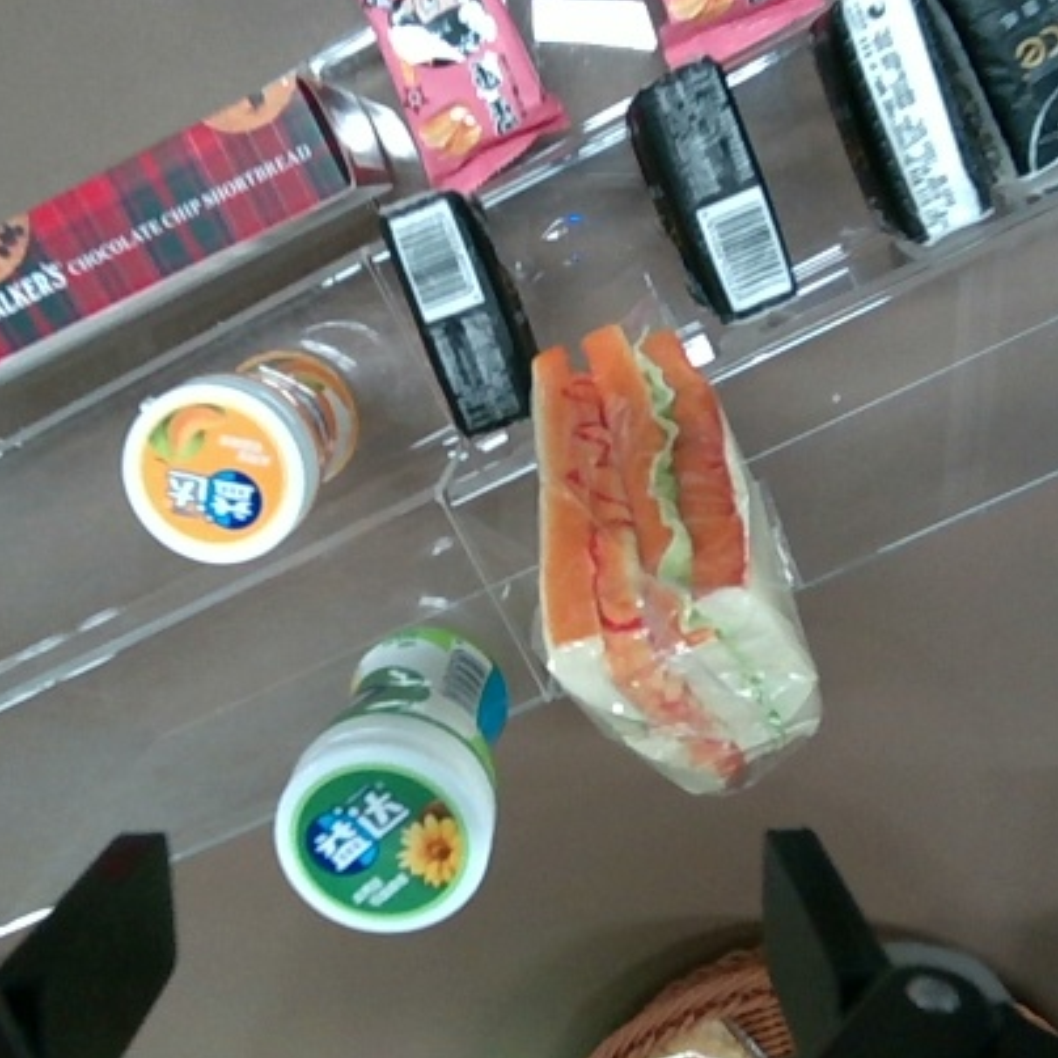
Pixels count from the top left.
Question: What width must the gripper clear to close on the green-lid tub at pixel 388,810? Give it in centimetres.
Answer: Something like 5.1 cm.

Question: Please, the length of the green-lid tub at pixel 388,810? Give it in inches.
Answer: 3.6 in.

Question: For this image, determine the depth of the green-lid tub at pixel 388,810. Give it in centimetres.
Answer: It's roughly 25.1 cm from the lens.

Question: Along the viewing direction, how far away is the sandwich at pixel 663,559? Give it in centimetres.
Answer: Around 21.6 cm.

